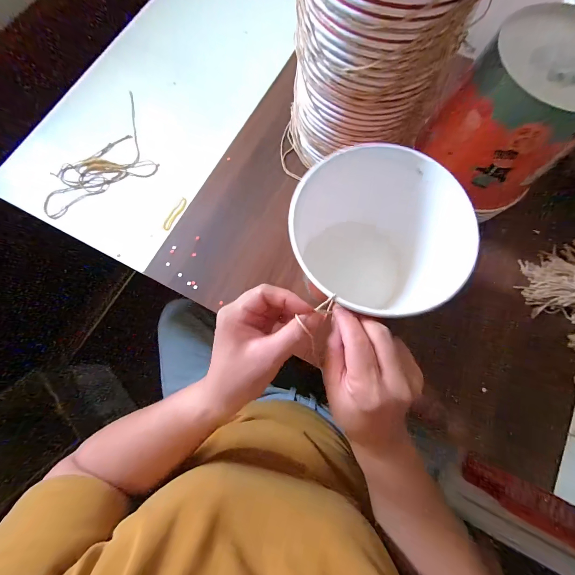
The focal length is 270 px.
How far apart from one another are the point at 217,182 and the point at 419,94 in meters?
0.27

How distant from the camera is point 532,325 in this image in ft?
1.18

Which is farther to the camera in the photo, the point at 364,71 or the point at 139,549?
the point at 364,71

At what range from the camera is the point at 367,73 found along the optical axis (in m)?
0.26

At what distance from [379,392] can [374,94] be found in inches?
11.09

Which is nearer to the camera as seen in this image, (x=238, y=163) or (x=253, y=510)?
(x=253, y=510)

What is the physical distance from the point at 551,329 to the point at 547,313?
0.02 meters

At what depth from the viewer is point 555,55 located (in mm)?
251

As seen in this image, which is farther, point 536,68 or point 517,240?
point 517,240

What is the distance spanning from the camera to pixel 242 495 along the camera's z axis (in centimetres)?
22.8

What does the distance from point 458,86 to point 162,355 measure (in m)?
0.65

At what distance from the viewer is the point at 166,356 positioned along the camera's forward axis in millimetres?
600

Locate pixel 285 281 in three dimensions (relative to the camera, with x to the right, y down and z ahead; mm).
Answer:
(-2, -8, 373)

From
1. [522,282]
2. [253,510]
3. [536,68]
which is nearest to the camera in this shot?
[253,510]

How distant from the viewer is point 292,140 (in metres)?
0.41

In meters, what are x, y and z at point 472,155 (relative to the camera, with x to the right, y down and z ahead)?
(0.204, -0.146, 0.300)

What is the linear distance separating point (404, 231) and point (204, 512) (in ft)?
1.11

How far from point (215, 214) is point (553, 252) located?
1.557ft

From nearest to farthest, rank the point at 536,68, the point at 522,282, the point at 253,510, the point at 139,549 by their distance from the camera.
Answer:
the point at 139,549, the point at 253,510, the point at 536,68, the point at 522,282

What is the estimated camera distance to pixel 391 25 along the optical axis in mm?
220

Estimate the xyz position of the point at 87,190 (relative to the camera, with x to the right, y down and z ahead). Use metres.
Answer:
(-0.296, -0.144, 0.403)

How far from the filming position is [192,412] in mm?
241

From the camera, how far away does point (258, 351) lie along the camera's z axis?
0.21 meters
